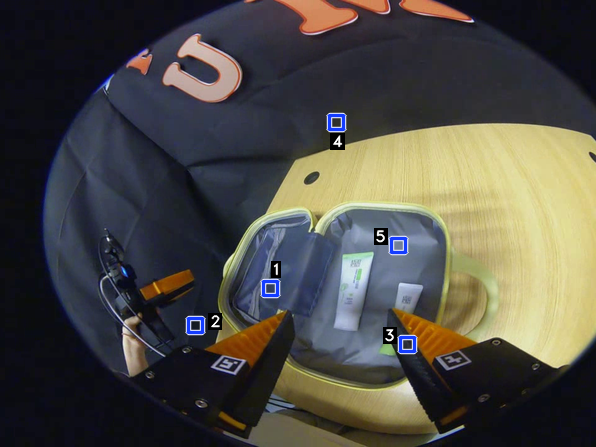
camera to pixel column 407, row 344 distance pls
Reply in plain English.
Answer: I'd say 8.1 centimeters.
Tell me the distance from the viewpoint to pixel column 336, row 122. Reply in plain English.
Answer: Depth: 45.9 centimeters.
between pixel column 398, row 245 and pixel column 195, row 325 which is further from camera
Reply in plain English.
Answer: My answer is pixel column 195, row 325.
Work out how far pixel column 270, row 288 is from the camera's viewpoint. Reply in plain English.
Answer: Roughly 37.5 centimeters.
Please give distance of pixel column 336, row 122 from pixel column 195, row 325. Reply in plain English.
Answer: Around 116.5 centimeters.
